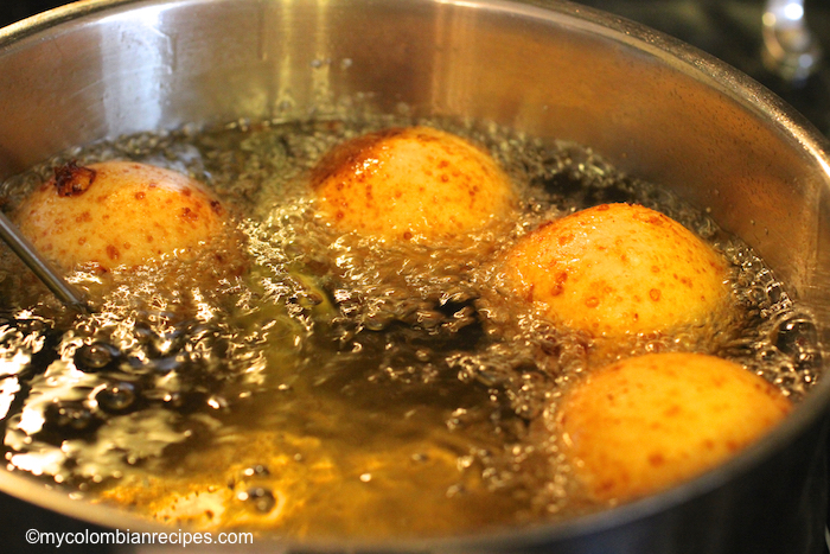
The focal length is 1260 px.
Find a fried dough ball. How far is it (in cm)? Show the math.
Position in the image: (662, 420)
Opposite edges: (564, 444), (783, 394)
Size in the image = sqrt((783 - 564)^2 + (444 - 394)^2) = 225 px
True size: about 5.6 cm
Depth = focal length * true size / size in the image = 1260 * 5.6 / 225 = 31.4 cm
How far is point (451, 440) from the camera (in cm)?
34.2
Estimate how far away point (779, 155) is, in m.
0.395
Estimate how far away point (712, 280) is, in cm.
38.6
